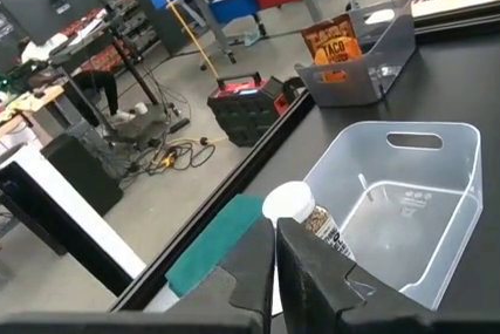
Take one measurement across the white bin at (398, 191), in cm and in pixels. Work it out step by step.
Real size ≈ 15.3 cm
Edge pixels: (321, 157), (473, 227)
Size in pixels = √((473 - 321)² + (227 - 157)²) = 167 px
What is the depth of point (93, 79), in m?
3.441
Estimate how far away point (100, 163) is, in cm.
274.4
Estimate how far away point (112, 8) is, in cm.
313.2
